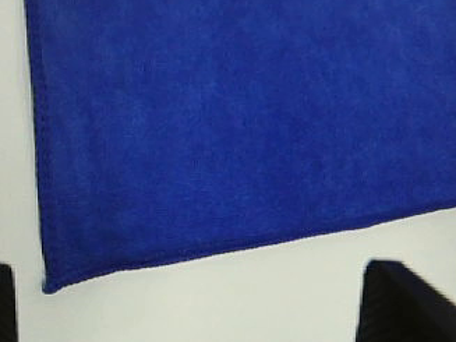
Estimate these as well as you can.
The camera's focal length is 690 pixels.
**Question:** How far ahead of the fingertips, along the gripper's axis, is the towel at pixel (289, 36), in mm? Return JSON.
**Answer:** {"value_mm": 212}

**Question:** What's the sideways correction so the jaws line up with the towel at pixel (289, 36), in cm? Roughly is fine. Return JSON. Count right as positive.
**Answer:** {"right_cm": 5}

